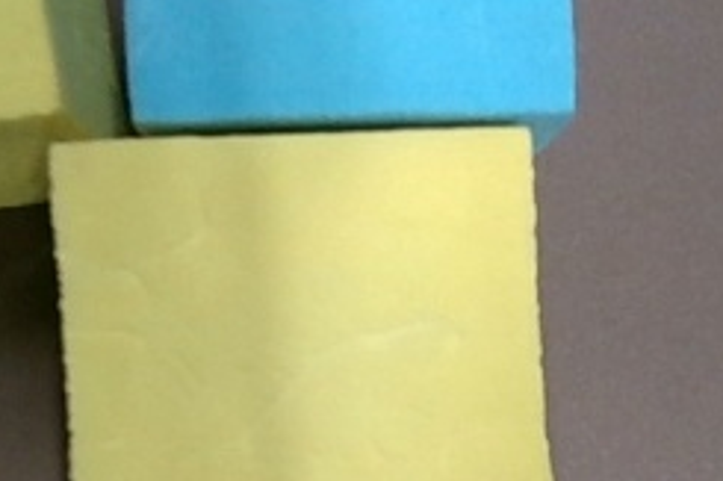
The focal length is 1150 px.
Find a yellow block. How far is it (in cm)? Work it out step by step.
Position in the image: (299, 314)
Edge pixels: (69, 376), (538, 348)
Apparent size = √((538 − 69)² + (376 − 348)²) = 470 px
Actual size ≈ 6.0 cm
Distance from the camera = focal length × actual size ÷ apparent size = 1150 × 6.0 ÷ 470 = 14.7 cm
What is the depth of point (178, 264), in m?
0.15
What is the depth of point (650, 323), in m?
0.21
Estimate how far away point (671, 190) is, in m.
0.21
